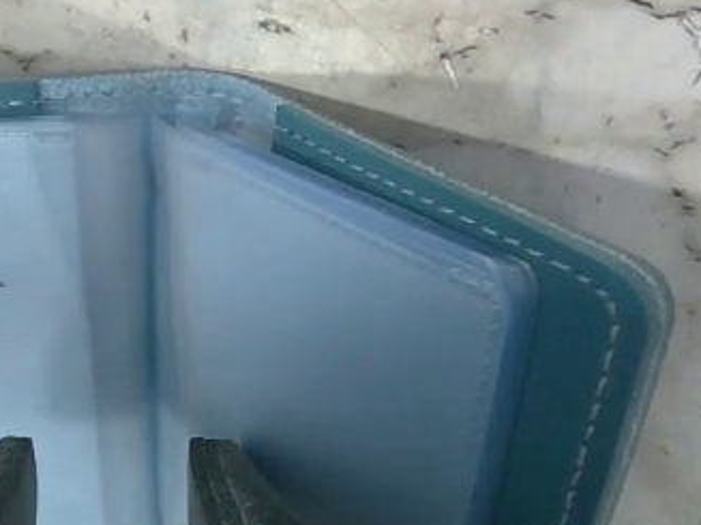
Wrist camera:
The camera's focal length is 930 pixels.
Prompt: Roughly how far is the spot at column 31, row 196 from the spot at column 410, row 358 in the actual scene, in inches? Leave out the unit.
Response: 2.3

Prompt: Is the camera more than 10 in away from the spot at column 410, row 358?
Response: no

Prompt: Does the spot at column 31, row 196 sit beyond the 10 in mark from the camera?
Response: no

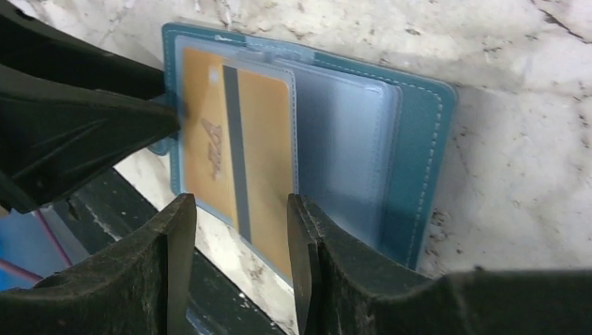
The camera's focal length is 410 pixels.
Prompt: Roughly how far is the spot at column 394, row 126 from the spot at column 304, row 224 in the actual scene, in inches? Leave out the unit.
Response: 1.8

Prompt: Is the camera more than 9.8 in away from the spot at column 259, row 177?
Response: no

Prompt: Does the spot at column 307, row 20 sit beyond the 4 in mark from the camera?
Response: yes

